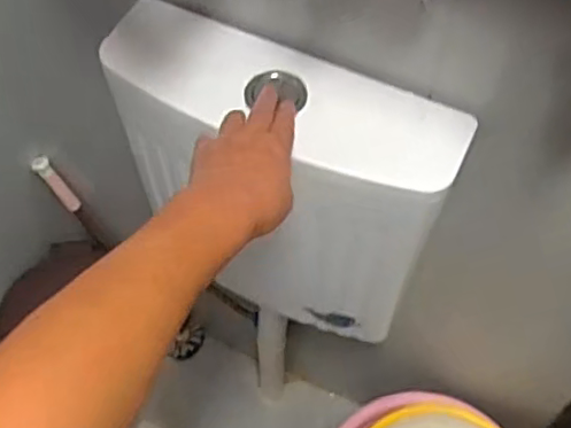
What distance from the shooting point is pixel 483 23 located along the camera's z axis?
1.917 feet

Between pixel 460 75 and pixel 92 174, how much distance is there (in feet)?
2.70

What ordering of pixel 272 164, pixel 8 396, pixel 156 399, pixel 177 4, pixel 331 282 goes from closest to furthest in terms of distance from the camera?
pixel 8 396 → pixel 272 164 → pixel 177 4 → pixel 331 282 → pixel 156 399

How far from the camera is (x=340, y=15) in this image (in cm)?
64.7

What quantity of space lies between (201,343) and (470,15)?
1.08 meters

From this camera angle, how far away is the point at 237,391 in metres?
1.45

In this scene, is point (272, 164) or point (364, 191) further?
point (364, 191)

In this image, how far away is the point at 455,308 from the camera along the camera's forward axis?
1234mm

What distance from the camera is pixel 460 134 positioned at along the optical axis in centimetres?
64.1

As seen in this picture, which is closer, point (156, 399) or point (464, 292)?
point (464, 292)

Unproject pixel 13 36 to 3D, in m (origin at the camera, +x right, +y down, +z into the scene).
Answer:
(-0.432, -0.283, 1.118)

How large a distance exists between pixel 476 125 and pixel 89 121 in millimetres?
795

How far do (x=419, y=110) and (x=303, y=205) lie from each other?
0.14 meters

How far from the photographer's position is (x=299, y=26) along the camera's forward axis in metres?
0.67

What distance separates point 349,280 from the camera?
799 mm

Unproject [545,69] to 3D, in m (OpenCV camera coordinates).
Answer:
(0.222, -0.124, 0.593)

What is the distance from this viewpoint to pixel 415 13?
607 mm

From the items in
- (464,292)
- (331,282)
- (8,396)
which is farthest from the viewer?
(464,292)

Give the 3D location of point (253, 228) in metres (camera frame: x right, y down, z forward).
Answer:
(-0.021, 0.010, 0.463)

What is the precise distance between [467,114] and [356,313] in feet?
1.02

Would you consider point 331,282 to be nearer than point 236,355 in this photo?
Yes

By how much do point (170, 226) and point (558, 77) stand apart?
0.37 meters

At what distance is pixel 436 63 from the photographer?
63.3 cm
